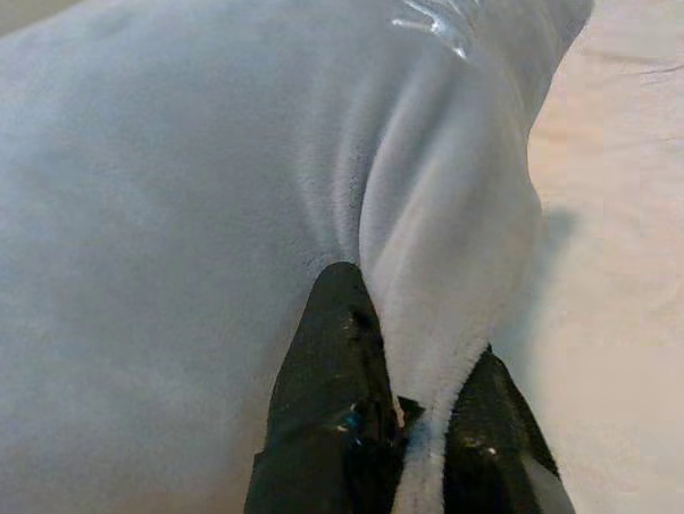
- Estimate depth: the spot at pixel (674, 108). Use mm. Leave out the unit.
= 455
- Depth to the spot at pixel (623, 182), please. Use mm. Leave out the unit.
= 389
- which of the spot at pixel (133, 364) and the spot at pixel (320, 38) does the camera see from farther away
= spot at pixel (320, 38)
- Estimate how far from the lens the spot at pixel (152, 299) is. Use mm. Leave out the unit.
= 89
- how far apart the spot at pixel (133, 364) and the spot at pixel (623, 182)
Use mm. Leave out the unit.
= 422
- i need the depth for the spot at pixel (447, 112)
Use mm. Leave out the unit.
= 108
- Looking at this photo, what's the depth of the spot at pixel (202, 82) (mm)? Leave out the unit.
= 109
- Distance, the spot at pixel (320, 38) to the spot at pixel (202, 82) (mm)? Leave out the unit.
= 33
